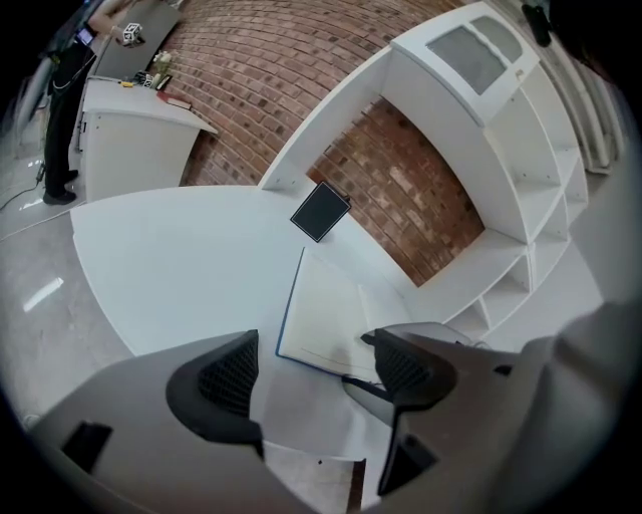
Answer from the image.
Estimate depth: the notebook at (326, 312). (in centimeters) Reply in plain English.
The notebook at (326, 312) sits 21.3 centimetres from the camera.
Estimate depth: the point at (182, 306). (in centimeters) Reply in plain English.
The point at (182, 306) sits 9.4 centimetres from the camera.
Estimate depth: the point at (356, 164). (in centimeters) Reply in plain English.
The point at (356, 164) sits 55.3 centimetres from the camera.
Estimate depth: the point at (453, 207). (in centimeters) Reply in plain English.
The point at (453, 207) sits 52.9 centimetres from the camera.
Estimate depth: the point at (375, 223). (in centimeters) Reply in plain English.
The point at (375, 223) sits 63.4 centimetres from the camera.
